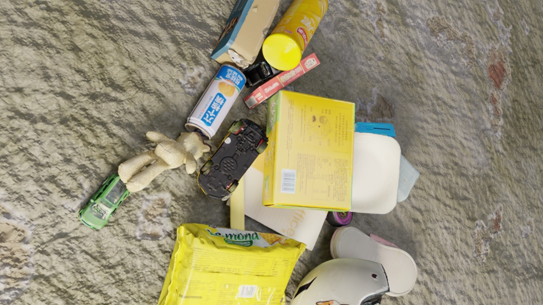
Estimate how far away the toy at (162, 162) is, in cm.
72.1
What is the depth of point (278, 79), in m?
0.85
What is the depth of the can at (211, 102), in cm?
79.5
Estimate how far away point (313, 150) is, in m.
0.80
